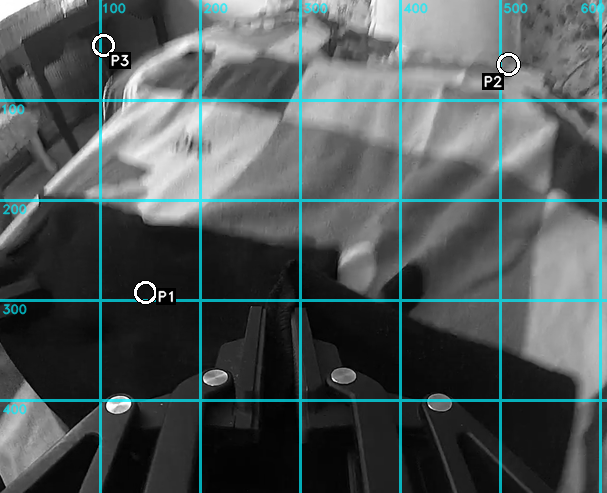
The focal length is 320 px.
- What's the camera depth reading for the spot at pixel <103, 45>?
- 1.670 meters
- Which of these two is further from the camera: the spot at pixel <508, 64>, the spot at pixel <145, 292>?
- the spot at pixel <508, 64>
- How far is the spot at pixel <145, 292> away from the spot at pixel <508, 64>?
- 0.770 meters
